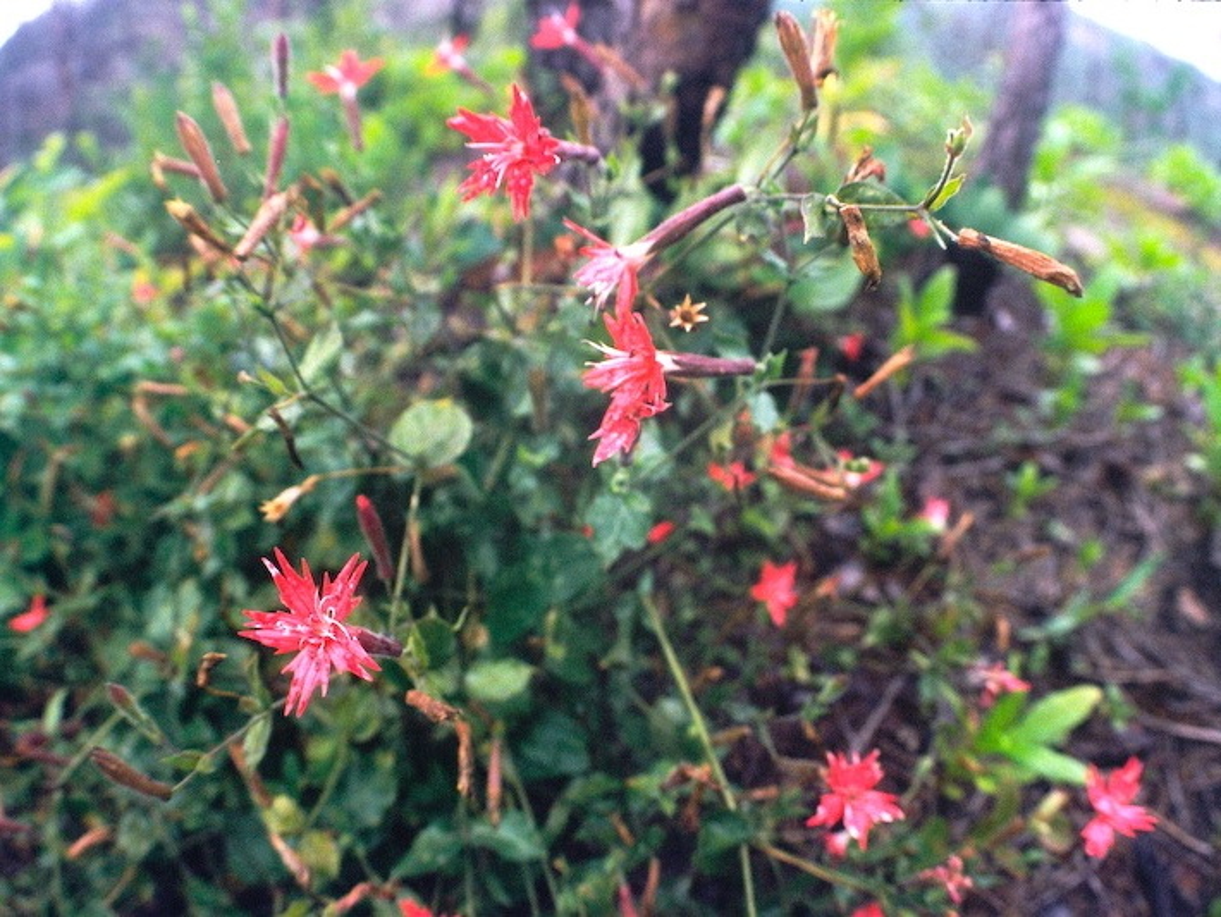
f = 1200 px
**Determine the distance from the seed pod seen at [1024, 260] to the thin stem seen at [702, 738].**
Approx. 14.4 centimetres

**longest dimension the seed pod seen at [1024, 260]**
Approx. 2.6 centimetres

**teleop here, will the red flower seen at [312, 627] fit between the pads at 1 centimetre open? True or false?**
False

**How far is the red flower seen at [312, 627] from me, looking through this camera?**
Approx. 23.6 centimetres

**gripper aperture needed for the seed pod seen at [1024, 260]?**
Approx. 0.4 centimetres

